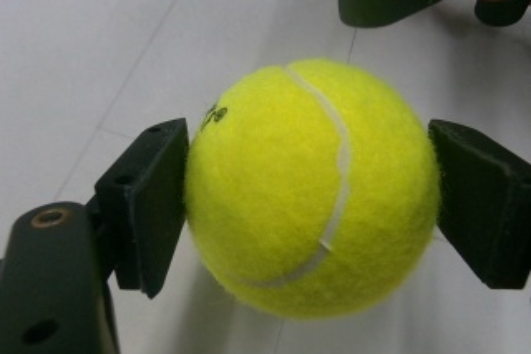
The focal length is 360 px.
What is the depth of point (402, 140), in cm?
8.4
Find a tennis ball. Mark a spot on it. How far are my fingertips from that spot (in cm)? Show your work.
Where the fingertips would meet: at (299, 160), depth ≈ 10.8 cm
Tennis ball: at (314, 191), depth ≈ 7.8 cm
Forward = object depth − fingertip depth = 7.8 − 10.8 = -3.0 cm
Right of the fingertips ≈ 0.2 cm
Down from the fingertips ≈ 0.8 cm
Total distance = √(forward² + right² + down²) = √((-3.0)² + 0.2² + 0.8²) = 3.1 cm
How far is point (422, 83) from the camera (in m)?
0.191
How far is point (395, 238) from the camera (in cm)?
8.2
